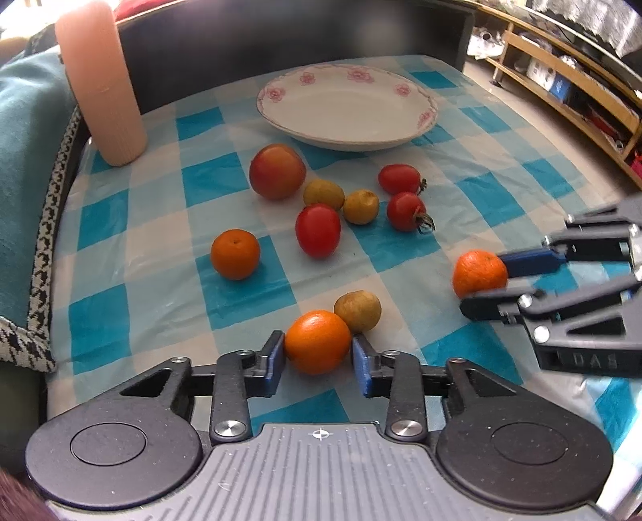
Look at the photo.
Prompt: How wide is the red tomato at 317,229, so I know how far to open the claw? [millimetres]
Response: 29

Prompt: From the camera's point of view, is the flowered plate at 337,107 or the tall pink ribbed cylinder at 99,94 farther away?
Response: flowered plate

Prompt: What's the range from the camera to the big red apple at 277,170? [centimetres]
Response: 20.3

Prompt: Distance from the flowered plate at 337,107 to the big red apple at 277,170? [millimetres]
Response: 144

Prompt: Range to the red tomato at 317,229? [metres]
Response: 0.186

